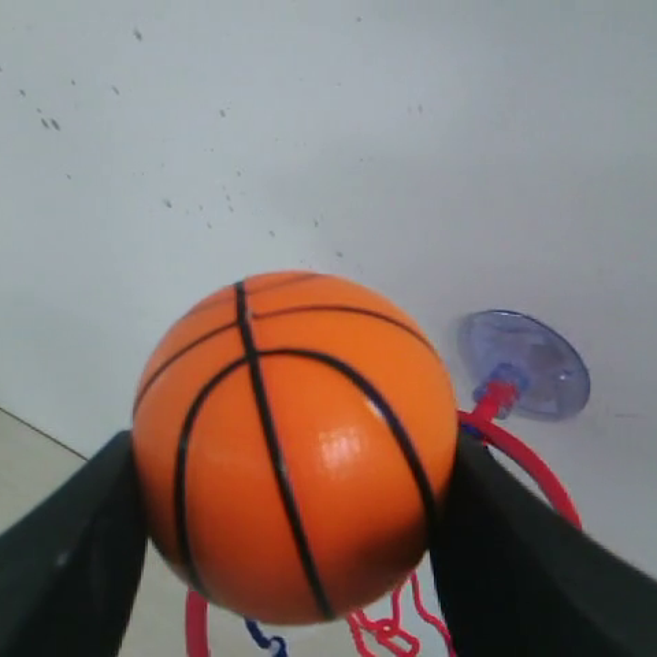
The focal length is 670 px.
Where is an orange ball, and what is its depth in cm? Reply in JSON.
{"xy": [294, 424], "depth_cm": 9.2}
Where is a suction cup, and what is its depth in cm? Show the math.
Pixel: (511, 349)
Edge pixels: (466, 363), (584, 366)
Size in pixels = √((584 - 466)² + (366 - 363)²) = 118 px
Actual size ≈ 3.6 cm
Depth = focal length · actual size / size in pixels = 670 · 3.6 / 118 = 20.4 cm
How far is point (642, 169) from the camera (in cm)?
14.9
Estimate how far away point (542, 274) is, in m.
0.182
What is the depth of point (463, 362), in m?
0.219
